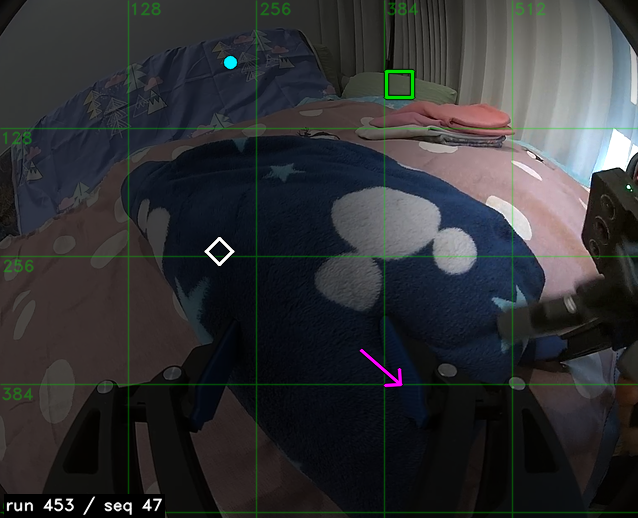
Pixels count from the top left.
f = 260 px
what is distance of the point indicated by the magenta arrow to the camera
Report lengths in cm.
That's 8.6 cm.
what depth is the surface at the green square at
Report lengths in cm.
Roughly 88.4 cm from the viewpoint.
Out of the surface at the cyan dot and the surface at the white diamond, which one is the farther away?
I think the surface at the cyan dot.
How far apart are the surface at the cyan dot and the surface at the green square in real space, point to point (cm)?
It's about 74.2 cm.
